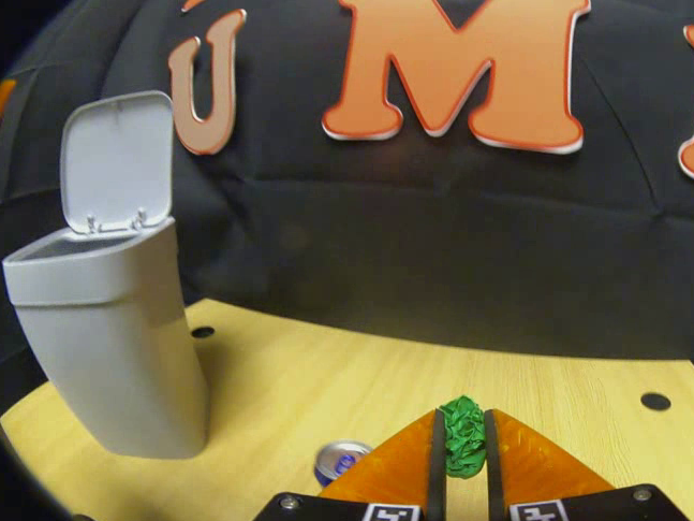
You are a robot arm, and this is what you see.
Query: For this image, determine the depth of the desk at pixel (536, 387).
Result: 40.5 cm
Query: How far back from the lens is the point at (587, 276)?
Result: 39.0 cm
Query: What's the z-distance of the point at (364, 71) from the camera?
Result: 41.6 cm
Query: Going by depth from the camera, is the point at (601, 172) the nearer one relative to the point at (360, 361)?
Result: yep
Query: Is the point at (251, 182) nearer the camera than the point at (587, 363), or is it the reverse?
Result: the point at (587, 363)
Query: In this picture, how far from the camera is the point at (157, 206)?
Result: 38.3 cm
Query: Say how far the point at (587, 363) is from the desk at pixel (536, 387).
Result: 12.1 cm
